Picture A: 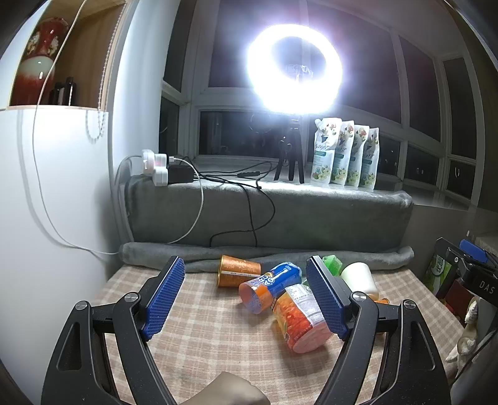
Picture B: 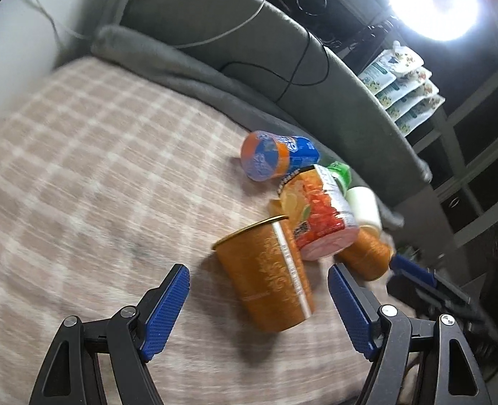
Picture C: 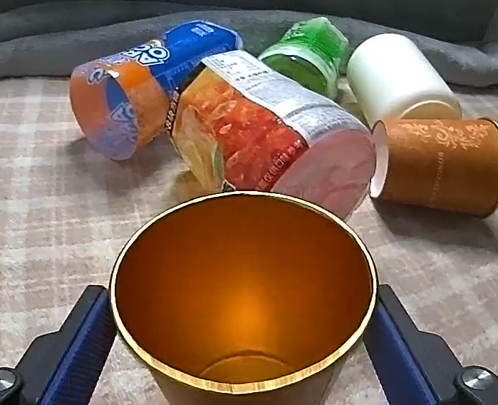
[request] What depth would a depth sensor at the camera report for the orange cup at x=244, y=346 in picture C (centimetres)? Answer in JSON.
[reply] {"estimate_cm": 16.4}
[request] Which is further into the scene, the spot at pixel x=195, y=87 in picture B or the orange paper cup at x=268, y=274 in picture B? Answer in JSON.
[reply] {"estimate": "spot at pixel x=195, y=87 in picture B"}
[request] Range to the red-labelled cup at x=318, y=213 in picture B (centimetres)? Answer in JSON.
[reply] {"estimate_cm": 22.6}
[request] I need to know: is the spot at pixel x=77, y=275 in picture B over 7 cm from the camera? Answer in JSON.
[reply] {"estimate": true}
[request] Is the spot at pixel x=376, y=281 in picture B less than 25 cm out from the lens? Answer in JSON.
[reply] {"estimate": false}
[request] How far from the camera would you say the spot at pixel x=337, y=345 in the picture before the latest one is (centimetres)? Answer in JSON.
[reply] {"estimate_cm": 21.5}
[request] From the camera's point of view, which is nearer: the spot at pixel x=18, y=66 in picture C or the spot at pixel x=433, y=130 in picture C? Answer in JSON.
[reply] {"estimate": "spot at pixel x=433, y=130 in picture C"}
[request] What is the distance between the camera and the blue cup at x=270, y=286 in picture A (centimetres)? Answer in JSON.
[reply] {"estimate_cm": 31.9}
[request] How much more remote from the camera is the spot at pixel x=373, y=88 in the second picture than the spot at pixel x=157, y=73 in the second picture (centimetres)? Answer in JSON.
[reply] {"estimate_cm": 20.0}
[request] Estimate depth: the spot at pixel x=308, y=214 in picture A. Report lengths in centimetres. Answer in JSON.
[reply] {"estimate_cm": 43.5}
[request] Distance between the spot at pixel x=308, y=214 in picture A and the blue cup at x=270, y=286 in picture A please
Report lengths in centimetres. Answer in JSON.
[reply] {"estimate_cm": 20.0}
